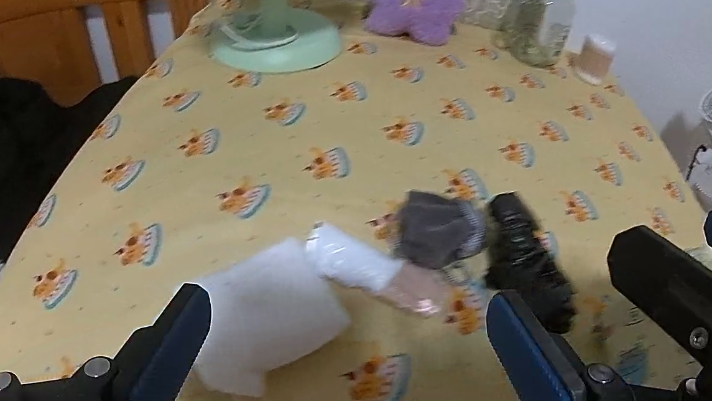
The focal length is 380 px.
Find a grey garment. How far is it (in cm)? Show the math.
Position in the image: (443, 231)
Opposite edges: (398, 224), (484, 242)
Apparent size = sqrt((484 - 398)^2 + (242 - 224)^2) = 88 px
True size ≈ 5.8 cm
Distance = focal length * true size / apparent size = 380 * 5.8 / 88 = 25.0 cm
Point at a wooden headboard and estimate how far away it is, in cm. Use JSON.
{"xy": [32, 48], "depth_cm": 61.9}
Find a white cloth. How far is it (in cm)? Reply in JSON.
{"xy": [274, 309], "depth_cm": 20.1}
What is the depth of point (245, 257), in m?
0.249
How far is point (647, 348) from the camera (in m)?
0.161
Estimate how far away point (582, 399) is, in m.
0.061
